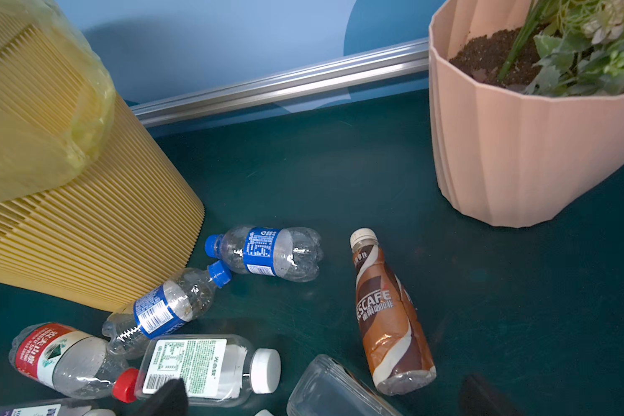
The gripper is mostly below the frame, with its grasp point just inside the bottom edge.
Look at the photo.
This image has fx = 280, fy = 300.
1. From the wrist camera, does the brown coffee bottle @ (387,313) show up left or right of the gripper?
Looks like right.
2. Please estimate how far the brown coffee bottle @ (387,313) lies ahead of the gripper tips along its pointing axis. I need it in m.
About 0.139 metres, forward only.
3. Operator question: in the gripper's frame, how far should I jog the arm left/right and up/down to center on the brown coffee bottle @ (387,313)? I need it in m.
It's 0.072 metres to the right and 0.093 metres down.
